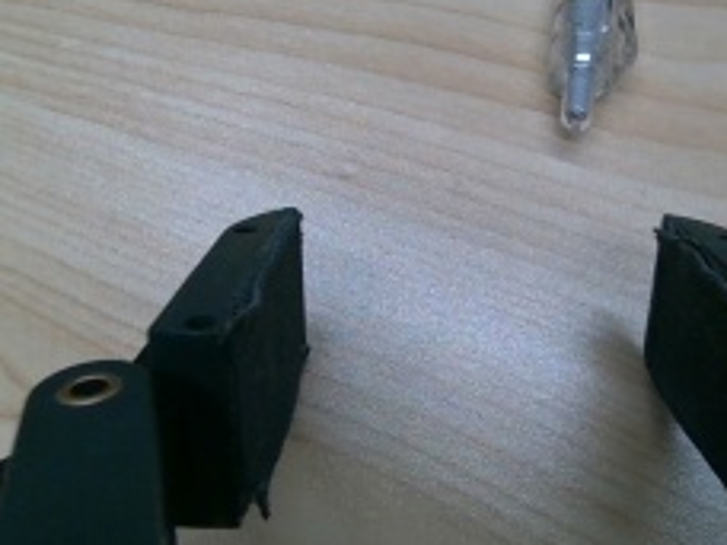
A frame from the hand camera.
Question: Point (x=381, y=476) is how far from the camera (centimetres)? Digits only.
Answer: 10.0

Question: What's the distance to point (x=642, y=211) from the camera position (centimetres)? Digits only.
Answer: 11.8

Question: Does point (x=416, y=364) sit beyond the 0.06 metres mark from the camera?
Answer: yes

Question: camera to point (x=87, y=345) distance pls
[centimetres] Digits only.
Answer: 11.1

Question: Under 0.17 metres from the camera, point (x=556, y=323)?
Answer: yes

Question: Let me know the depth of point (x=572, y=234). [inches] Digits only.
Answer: 4.6

